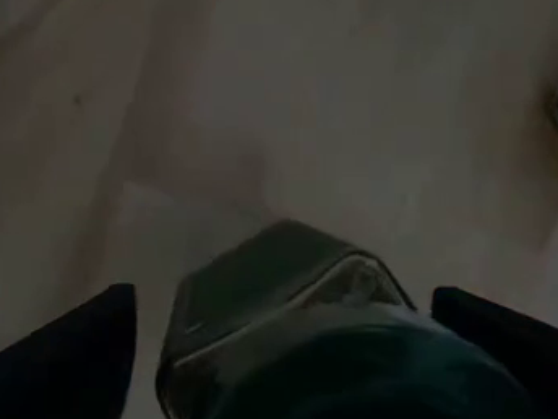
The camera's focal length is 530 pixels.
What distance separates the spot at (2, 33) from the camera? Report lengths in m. 0.149m
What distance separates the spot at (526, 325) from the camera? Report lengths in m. 0.088m
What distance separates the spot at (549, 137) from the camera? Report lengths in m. 0.176m
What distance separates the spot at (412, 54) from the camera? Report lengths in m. 0.168m
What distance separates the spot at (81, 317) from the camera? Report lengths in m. 0.086m
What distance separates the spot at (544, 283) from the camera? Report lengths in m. 0.179m
